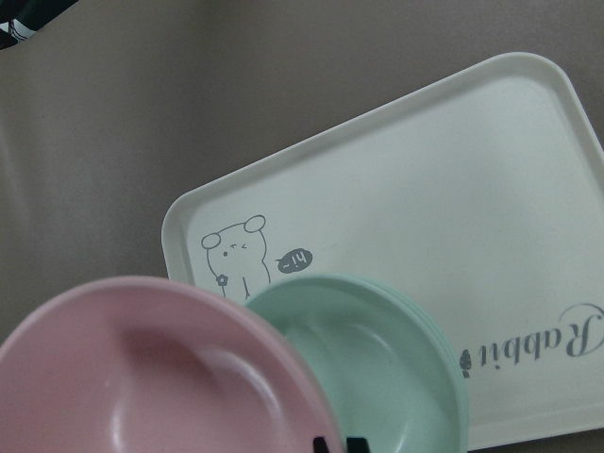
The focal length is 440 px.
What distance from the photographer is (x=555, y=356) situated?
25.4 centimetres

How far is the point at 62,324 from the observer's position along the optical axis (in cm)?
17.9

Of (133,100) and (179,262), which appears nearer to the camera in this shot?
(179,262)

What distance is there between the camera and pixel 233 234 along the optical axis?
0.347m

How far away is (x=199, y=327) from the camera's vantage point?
18.3 cm

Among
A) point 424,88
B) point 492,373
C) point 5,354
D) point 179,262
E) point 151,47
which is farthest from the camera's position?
point 151,47

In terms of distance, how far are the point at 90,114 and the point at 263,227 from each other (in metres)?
0.227

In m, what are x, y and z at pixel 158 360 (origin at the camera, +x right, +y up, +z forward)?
(-0.063, -0.059, 0.191)

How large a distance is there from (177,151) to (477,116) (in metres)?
0.241

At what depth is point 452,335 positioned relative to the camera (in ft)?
0.908

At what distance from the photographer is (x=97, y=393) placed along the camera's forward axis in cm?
19.0

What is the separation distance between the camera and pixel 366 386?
28.0cm

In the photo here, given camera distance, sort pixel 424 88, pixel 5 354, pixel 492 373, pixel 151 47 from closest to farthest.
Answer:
pixel 5 354 → pixel 492 373 → pixel 424 88 → pixel 151 47

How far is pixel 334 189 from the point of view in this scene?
319 millimetres

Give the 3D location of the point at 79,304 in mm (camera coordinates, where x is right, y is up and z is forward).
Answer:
(-91, -32, 178)

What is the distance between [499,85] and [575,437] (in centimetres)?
21.7

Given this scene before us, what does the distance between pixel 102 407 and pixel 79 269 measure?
0.827 ft

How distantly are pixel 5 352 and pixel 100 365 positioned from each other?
1.42 inches

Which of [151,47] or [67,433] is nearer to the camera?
[67,433]

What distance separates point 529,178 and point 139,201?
31.1 centimetres

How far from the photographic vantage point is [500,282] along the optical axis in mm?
270

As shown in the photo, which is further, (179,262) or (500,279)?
(179,262)

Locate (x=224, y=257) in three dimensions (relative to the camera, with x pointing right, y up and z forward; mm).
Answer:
(-63, -26, 348)
